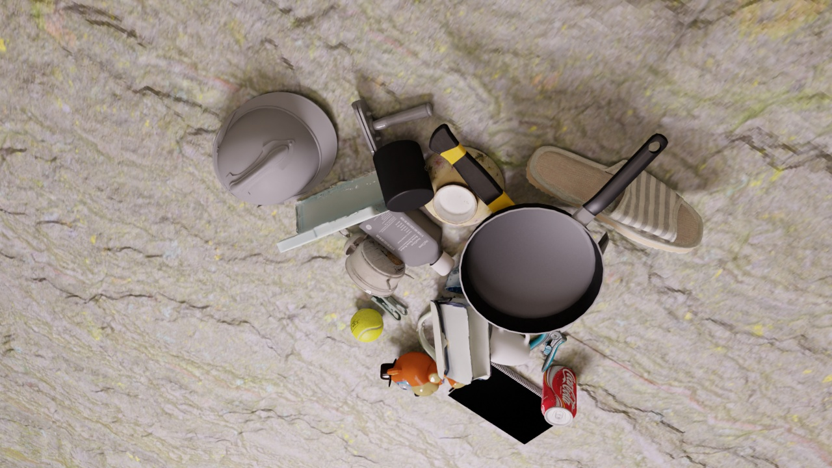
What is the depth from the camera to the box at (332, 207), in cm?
99.7
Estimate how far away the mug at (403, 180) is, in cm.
95.1
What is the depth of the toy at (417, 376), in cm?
118.3
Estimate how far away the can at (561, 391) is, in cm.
112.6
